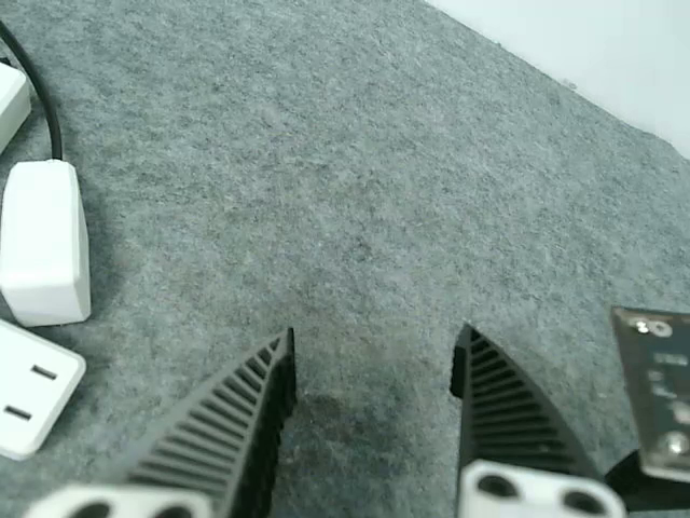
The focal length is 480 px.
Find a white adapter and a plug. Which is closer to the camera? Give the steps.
White adapter: pixel (44, 237), depth: about 14.7 cm
Plug: pixel (15, 99), depth: about 17.8 cm
Depths: 14.7 < 17.8
Closer: white adapter
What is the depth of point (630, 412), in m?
0.266
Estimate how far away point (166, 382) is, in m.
0.171
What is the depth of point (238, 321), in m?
0.193
